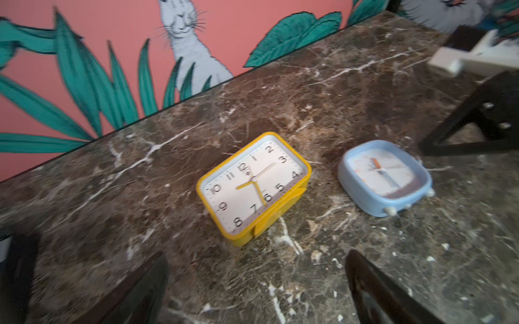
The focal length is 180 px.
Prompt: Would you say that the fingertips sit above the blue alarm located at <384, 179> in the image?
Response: no

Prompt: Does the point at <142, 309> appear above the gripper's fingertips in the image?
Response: no

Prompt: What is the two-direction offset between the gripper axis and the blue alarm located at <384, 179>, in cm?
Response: right by 17.1 cm; down by 4.5 cm

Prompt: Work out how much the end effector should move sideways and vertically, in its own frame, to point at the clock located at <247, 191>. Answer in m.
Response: left by 0.010 m; down by 0.068 m

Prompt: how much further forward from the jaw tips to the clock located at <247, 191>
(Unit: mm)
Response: 145 mm

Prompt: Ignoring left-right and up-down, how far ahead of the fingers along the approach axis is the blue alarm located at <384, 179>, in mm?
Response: 139 mm

